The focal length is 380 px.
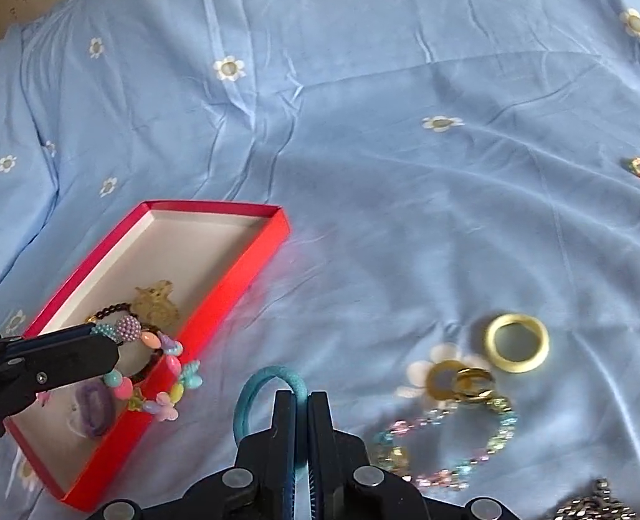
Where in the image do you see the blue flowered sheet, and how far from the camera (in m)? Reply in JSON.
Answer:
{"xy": [412, 91], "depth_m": 0.448}

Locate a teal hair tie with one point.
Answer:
(255, 388)

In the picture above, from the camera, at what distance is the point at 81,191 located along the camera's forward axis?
68.8cm

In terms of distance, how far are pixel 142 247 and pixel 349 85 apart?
1.116ft

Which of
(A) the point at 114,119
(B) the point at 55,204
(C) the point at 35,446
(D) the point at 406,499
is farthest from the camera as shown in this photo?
(B) the point at 55,204

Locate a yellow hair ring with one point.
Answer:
(518,343)

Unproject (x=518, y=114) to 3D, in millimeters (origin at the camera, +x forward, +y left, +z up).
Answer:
(358, -216, 163)

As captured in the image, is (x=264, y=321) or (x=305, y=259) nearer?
(x=264, y=321)

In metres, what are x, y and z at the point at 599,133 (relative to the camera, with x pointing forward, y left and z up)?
(0.304, -0.289, 0.139)

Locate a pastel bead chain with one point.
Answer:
(450, 449)

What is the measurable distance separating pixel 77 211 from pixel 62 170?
0.192 metres

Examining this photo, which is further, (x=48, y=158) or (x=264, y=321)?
(x=48, y=158)

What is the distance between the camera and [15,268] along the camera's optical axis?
0.594 meters

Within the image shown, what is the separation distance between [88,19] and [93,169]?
331 millimetres

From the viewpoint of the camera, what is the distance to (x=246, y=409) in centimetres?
12.6

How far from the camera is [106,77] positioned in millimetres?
601

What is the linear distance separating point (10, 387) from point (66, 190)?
31.79 inches

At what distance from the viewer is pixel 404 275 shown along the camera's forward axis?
0.849ft

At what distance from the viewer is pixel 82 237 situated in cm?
54.2

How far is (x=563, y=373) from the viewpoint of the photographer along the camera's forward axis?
0.164 m

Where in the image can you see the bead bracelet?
(154, 366)

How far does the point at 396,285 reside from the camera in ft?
0.834
